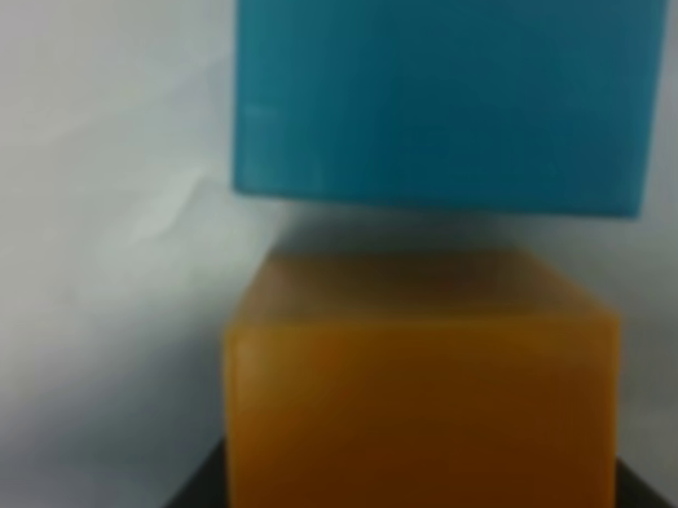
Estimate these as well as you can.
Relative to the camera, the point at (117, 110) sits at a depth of 12.4 centimetres.
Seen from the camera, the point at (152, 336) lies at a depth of 13.0 centimetres.
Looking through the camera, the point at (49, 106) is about 12.4 centimetres away.
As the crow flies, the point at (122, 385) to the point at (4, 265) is 2.7 centimetres.
